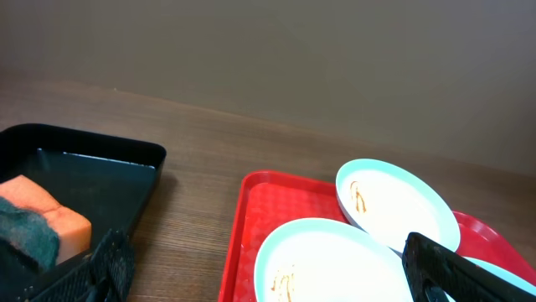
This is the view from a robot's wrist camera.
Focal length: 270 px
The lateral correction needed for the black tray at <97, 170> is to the left.
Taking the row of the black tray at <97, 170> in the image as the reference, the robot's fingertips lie below it.
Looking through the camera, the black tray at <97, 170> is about 345 mm away.
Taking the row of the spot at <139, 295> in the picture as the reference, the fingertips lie above it.
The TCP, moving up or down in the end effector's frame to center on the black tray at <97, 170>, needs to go 102 mm down.
